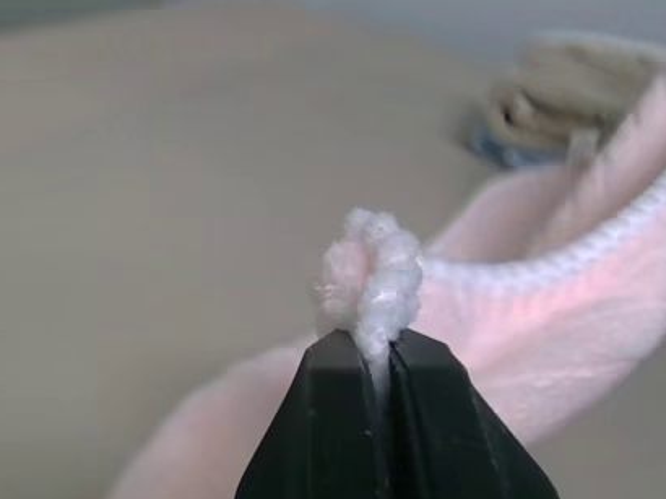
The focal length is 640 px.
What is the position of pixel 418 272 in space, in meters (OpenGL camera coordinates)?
(0.013, -0.004, -0.098)

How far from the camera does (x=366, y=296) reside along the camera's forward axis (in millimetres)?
92

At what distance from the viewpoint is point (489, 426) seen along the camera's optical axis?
69 millimetres

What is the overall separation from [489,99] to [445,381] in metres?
0.509

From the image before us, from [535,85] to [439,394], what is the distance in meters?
0.501

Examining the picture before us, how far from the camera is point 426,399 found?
0.236ft

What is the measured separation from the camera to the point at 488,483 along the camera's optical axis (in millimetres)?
62

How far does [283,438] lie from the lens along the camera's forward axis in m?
0.069

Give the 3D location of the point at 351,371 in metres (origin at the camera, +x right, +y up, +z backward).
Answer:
(0.002, -0.015, -0.077)

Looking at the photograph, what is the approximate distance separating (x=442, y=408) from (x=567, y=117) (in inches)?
19.90

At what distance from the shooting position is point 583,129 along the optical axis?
20.70 inches

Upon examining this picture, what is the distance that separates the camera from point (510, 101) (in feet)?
1.772

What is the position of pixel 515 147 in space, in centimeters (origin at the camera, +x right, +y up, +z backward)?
(15.3, 8.5, -55.2)

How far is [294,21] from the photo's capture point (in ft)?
2.816

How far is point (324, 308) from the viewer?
98 mm
